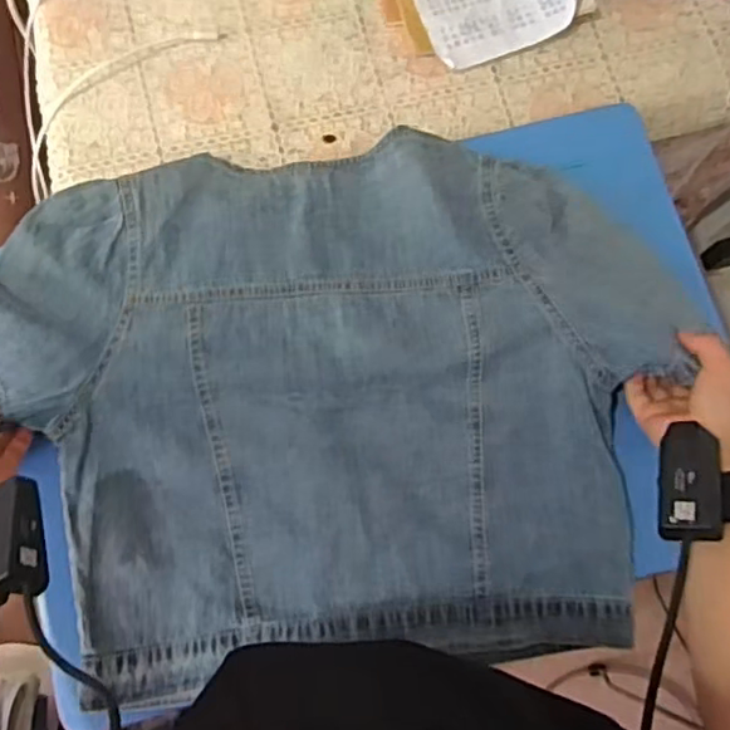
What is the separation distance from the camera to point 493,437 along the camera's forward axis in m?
0.612

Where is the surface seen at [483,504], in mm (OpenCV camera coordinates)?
(91, 112, 599)

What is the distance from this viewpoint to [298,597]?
56.2 centimetres

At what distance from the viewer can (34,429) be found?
54.6 centimetres

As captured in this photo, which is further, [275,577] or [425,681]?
[275,577]

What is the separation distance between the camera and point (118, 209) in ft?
1.997

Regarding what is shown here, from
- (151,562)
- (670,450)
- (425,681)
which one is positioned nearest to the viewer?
(425,681)

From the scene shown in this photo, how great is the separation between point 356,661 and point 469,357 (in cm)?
28.1

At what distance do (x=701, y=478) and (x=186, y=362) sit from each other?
0.370 meters

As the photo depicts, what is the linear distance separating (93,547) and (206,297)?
0.712 ft

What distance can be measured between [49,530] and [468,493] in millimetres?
329

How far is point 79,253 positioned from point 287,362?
0.196 m

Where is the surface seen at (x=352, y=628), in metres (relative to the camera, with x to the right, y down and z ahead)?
(-0.012, 0.199, 0.556)

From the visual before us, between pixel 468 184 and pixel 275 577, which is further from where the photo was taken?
pixel 468 184

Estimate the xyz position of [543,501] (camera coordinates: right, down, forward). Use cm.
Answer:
(13.9, 11.0, 60.7)

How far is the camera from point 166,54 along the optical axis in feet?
2.233

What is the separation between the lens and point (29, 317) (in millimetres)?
558

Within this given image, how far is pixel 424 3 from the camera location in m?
0.714

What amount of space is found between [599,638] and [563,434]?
0.516ft

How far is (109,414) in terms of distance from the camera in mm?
566

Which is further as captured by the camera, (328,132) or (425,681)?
(328,132)

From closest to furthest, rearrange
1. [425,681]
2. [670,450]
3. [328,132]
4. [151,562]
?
[425,681]
[670,450]
[151,562]
[328,132]

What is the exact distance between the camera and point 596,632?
579 millimetres
